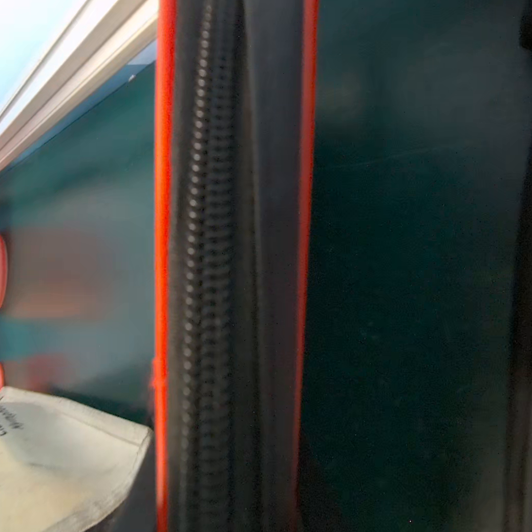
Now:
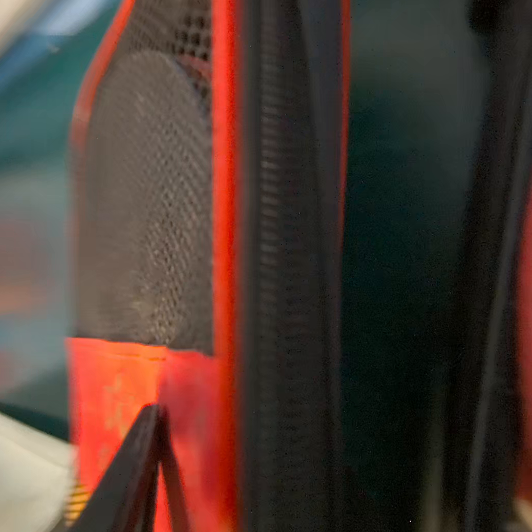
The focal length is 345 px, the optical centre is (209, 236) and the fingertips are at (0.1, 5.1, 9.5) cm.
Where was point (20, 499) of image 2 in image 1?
[97, 471]
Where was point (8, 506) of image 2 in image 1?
[88, 475]
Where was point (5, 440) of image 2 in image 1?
[79, 423]
